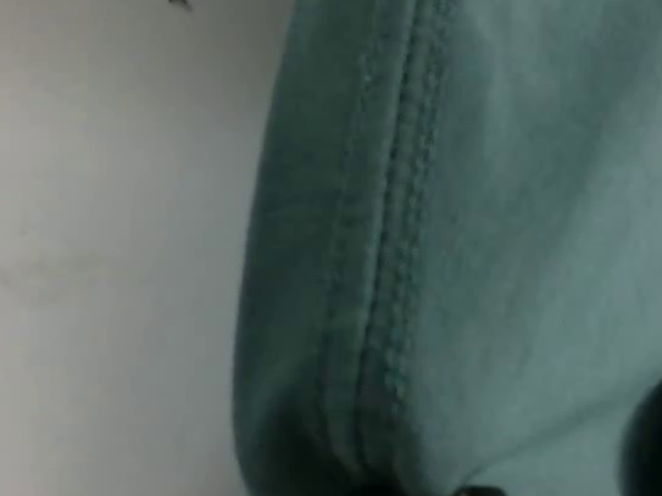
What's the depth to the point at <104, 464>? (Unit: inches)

Around 7.2 inches

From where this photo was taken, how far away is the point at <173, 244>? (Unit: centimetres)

Around 18.3 centimetres

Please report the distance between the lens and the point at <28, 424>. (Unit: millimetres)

Around 179 millimetres

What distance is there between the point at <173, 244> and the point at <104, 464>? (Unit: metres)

Around 0.038 metres

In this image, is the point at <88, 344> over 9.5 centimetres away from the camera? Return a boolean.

True

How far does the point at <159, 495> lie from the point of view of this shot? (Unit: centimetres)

Around 18.4 centimetres

